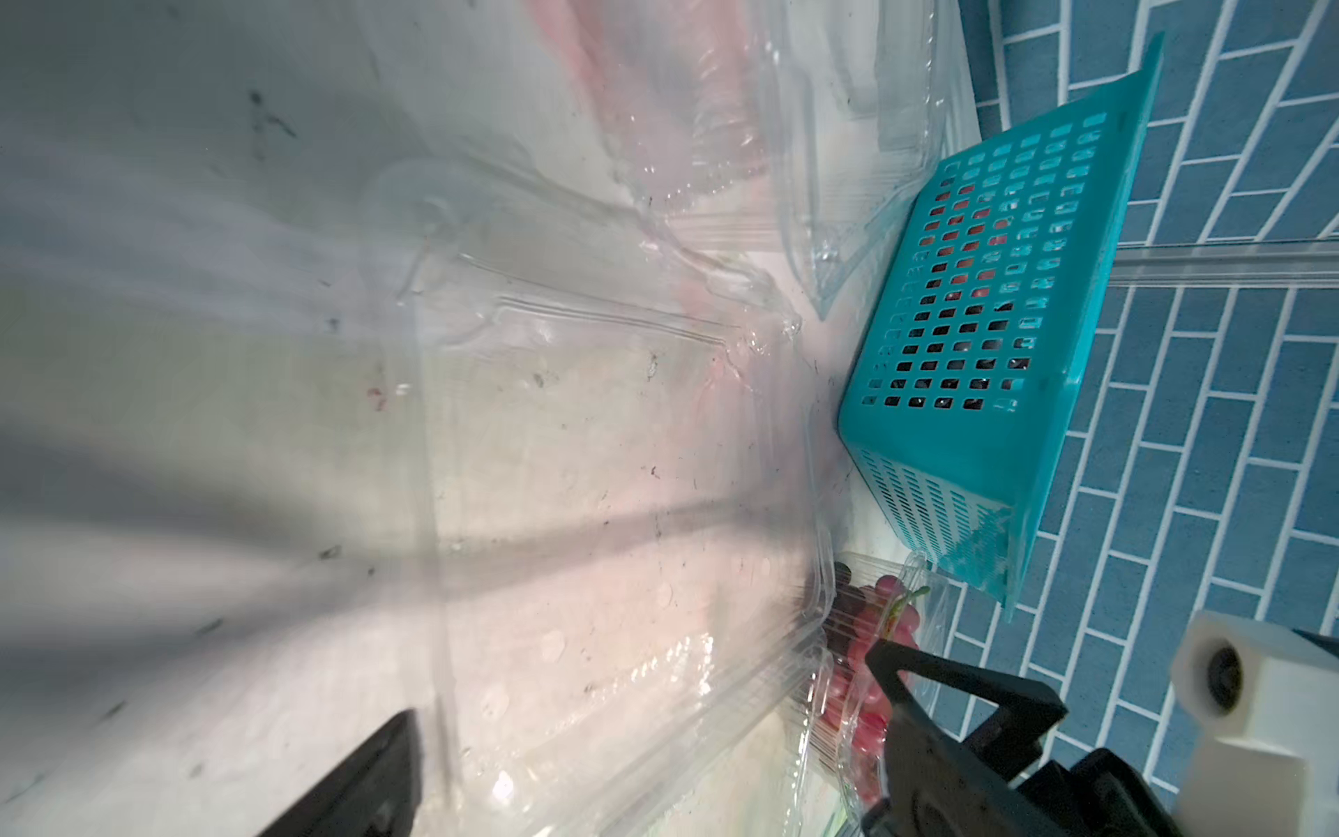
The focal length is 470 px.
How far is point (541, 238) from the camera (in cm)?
12.4
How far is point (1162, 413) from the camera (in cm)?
54.5
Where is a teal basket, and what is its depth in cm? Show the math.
Pixel: (978, 341)
Edges: (891, 267), (1095, 326)
Size in pixels = sqrt((1095 - 891)**2 + (326 - 267)**2) = 212 px
Real size ~ 11.7 cm
Distance = focal length * real size / size in pixels = 470 * 11.7 / 212 = 25.9 cm
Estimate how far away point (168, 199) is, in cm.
7.6
